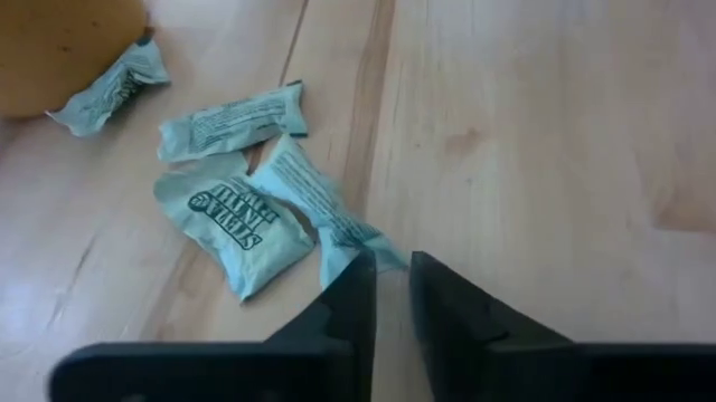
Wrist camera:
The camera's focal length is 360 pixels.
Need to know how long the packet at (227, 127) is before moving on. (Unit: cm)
5.3 cm.
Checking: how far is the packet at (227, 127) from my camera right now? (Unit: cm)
13.5 cm.
